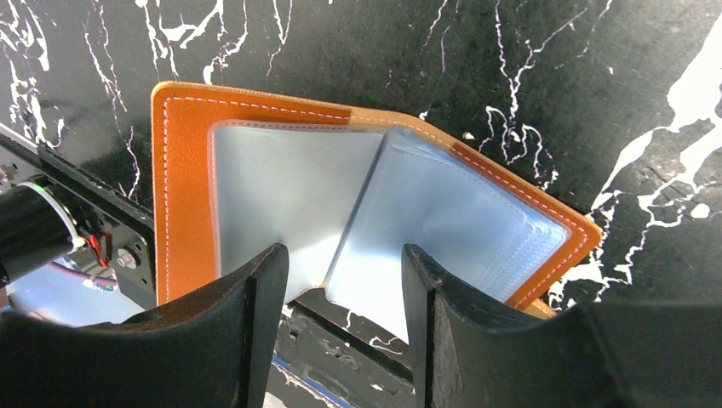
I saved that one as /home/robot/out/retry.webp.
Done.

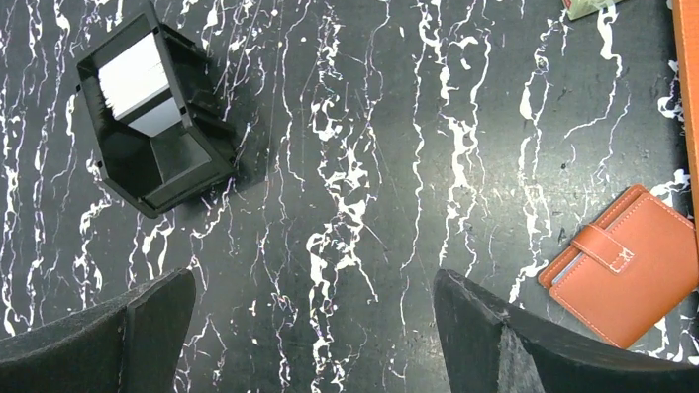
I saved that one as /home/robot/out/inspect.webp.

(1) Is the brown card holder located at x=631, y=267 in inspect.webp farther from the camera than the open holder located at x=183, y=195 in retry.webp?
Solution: yes
